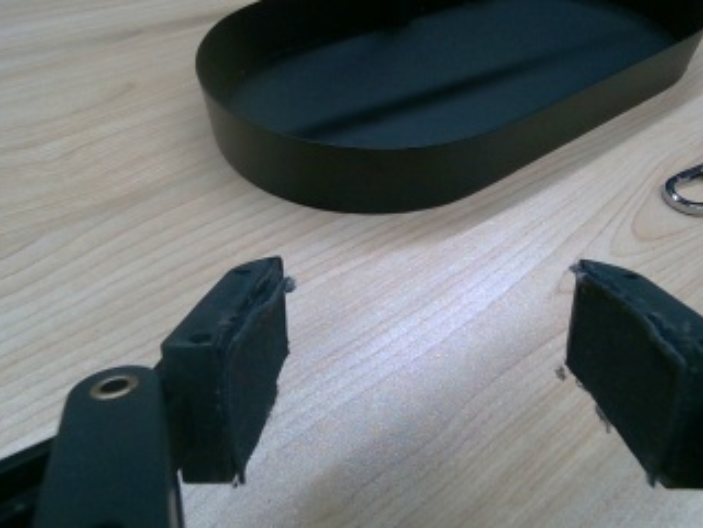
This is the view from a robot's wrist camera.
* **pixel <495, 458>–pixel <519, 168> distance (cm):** 13
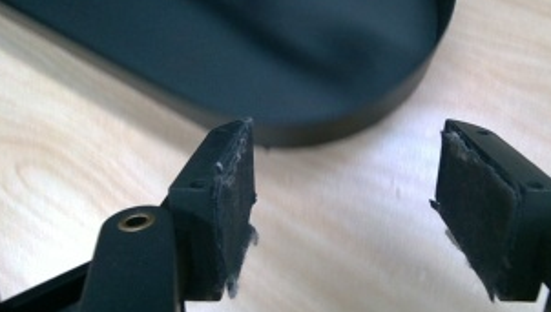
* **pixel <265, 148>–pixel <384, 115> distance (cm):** 6
